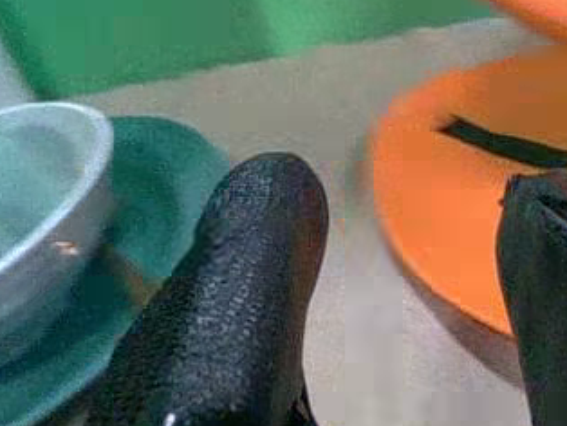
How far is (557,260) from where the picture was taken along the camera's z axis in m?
0.074

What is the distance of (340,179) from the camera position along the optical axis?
353 millimetres

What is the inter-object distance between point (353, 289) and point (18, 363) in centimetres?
12.7

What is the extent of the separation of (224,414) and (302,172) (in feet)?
0.111

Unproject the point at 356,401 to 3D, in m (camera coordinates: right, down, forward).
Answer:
(0.025, 0.062, 0.253)

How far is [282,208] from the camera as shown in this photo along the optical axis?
80 mm

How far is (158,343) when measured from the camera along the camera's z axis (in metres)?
0.067

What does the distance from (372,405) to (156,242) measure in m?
0.117

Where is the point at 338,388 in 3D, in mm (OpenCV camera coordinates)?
(20, 60, 259)

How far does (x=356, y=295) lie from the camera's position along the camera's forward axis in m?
0.287

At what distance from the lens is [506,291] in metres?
0.096

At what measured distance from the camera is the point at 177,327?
67 mm

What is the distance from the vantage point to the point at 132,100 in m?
0.524

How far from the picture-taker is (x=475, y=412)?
23.4 centimetres

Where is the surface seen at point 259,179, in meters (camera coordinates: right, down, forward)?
(-0.003, -0.004, 0.083)

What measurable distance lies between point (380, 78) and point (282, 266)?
38.1cm

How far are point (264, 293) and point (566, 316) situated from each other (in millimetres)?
30
